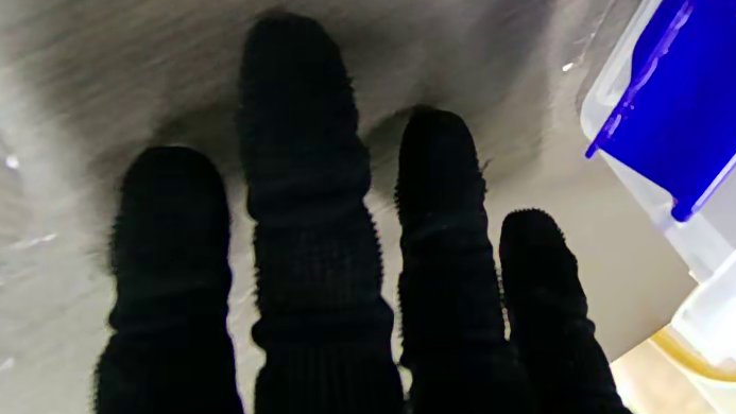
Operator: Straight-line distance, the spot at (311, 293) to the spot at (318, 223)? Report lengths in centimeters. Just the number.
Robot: 1.0
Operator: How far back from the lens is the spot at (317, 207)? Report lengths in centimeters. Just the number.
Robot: 9.0
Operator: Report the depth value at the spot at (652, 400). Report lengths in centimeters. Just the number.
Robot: 44.1
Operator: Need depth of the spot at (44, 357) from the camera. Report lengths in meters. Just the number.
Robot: 0.135
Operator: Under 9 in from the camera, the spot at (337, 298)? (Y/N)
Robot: Y.
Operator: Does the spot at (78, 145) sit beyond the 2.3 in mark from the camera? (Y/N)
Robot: Y.
